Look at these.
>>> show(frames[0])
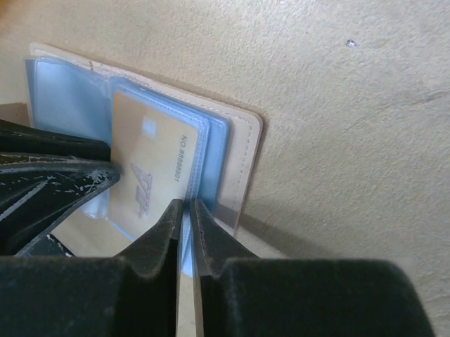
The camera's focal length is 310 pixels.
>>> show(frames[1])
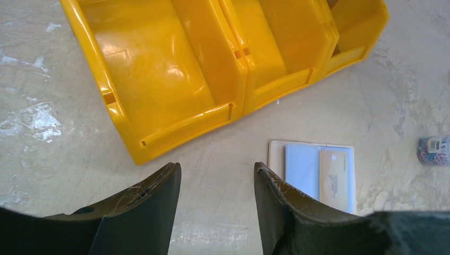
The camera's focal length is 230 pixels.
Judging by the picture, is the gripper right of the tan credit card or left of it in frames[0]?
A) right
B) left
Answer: A
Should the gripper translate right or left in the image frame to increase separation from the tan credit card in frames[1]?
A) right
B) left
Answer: B
